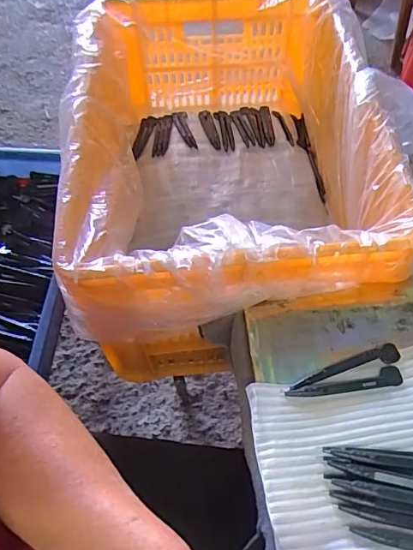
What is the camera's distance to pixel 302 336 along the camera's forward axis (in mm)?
425

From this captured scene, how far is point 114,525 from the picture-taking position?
0.256 metres

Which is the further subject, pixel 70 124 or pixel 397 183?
pixel 70 124

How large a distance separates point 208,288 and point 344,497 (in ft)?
0.658

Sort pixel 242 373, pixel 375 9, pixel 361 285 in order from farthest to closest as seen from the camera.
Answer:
pixel 375 9, pixel 361 285, pixel 242 373

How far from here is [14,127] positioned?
1302mm

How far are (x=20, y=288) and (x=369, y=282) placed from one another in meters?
0.473

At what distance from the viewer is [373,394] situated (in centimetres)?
38.8

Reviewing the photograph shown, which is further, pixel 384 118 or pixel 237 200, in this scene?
pixel 237 200

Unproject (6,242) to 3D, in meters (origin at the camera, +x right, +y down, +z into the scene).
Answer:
(-0.291, -0.048, 0.712)

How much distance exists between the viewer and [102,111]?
23.01 inches

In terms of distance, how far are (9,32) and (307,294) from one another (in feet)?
4.645

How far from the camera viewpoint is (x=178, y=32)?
0.690 metres

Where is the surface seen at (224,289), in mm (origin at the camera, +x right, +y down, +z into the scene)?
(16, 14, 444)

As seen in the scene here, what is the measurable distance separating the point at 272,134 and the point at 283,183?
0.105 metres

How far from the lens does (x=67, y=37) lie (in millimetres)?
1468

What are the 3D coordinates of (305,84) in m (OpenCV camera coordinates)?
(0.152, -0.293, 0.743)

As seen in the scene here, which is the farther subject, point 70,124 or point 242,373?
point 70,124

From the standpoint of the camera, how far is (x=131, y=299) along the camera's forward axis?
1.470 ft

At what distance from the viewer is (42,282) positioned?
0.684 meters

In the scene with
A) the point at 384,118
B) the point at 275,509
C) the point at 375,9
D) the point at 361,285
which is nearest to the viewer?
the point at 275,509

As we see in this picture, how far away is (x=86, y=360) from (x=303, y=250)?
67.9 cm

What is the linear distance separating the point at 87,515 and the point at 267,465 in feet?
0.446
